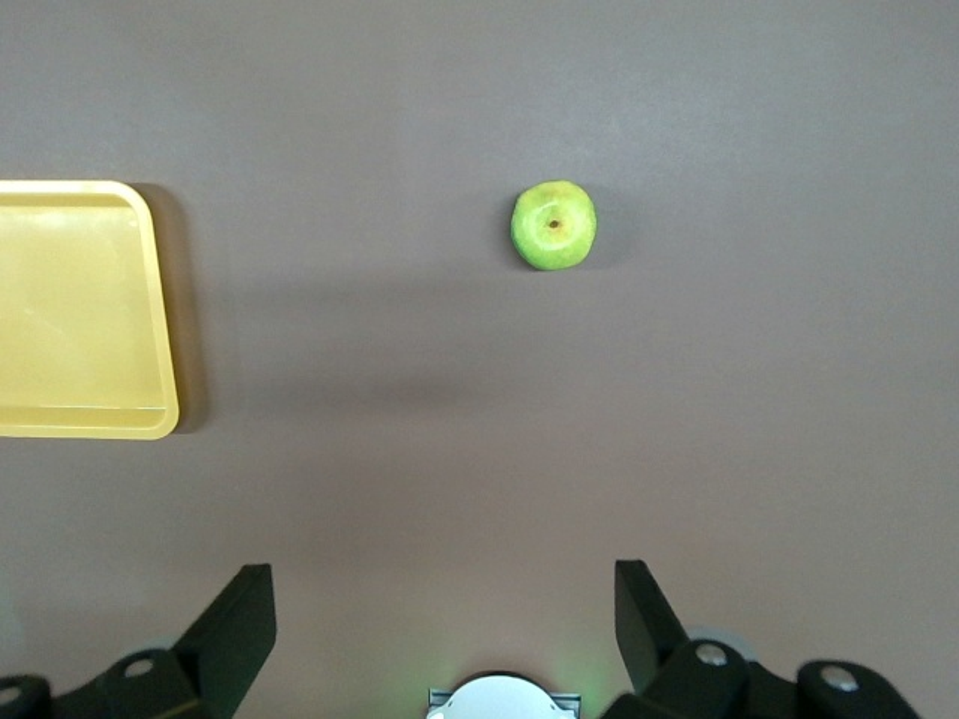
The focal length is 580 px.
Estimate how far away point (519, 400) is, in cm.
60.7
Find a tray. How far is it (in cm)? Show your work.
Location: (84, 340)
Edges: (89, 181), (89, 436)
Size in pixels = 436 − 181 = 255 px
Actual size ≈ 26.5 cm
Distance from the camera = focal length × actual size / size in pixels = 580 × 26.5 / 255 = 60.3 cm
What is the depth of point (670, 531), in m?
0.637
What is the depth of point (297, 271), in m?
0.584
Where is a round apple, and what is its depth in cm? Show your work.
Location: (555, 216)
Edges: (553, 181), (553, 268)
Size in pixels = 268 − 181 = 87 px
Actual size ≈ 7.3 cm
Distance from the camera = focal length × actual size / size in pixels = 580 × 7.3 / 87 = 48.7 cm
